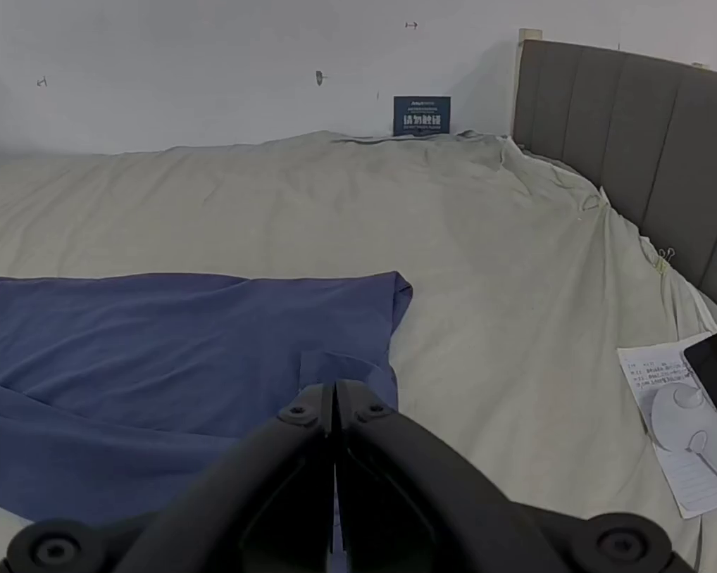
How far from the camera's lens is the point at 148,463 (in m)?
0.305

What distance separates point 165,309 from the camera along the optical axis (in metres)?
0.462

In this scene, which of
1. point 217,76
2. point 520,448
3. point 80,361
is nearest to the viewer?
point 520,448

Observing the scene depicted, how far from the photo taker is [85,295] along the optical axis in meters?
0.473

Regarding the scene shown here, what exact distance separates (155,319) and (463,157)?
0.760 metres

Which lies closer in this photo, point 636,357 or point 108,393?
point 108,393

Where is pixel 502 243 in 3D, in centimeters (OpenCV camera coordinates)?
(21.5, -5.8, 57.2)

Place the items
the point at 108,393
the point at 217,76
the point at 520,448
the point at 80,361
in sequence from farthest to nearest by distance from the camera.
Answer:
the point at 217,76
the point at 80,361
the point at 108,393
the point at 520,448

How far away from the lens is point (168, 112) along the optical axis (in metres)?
1.072

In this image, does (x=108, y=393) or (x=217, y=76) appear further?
(x=217, y=76)

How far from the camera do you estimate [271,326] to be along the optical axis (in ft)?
1.411

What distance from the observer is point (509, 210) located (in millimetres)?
655

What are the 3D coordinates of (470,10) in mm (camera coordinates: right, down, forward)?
(342, -789, 950)

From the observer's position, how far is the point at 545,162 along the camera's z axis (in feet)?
2.572

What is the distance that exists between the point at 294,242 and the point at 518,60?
2.912 ft

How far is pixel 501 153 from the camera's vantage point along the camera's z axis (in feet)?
2.972

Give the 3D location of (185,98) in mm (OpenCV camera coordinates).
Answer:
(-534, -560, 1053)

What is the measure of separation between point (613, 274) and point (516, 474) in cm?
33.0

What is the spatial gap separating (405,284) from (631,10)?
1.334m

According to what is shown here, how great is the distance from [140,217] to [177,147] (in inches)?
19.41

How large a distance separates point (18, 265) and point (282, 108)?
0.851m

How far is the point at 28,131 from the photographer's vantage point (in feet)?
3.441

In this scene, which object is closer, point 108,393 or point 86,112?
point 108,393
